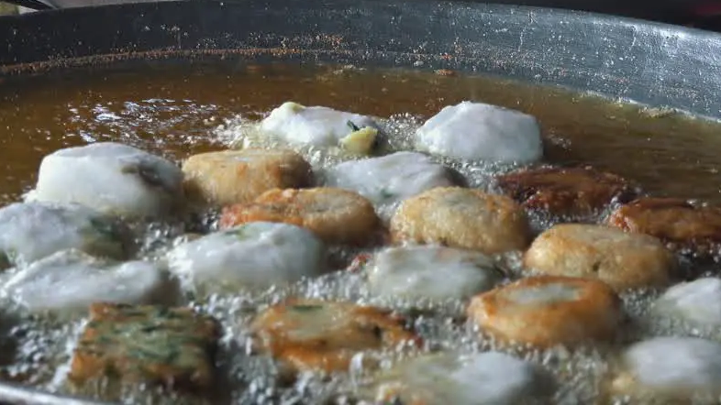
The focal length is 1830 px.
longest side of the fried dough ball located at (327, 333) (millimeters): 81
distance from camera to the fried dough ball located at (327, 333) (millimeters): 901
